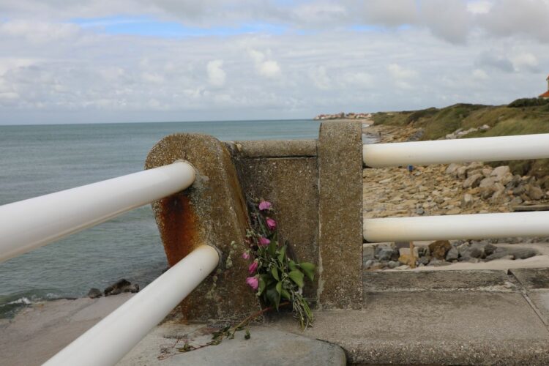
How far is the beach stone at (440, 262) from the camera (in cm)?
880.5
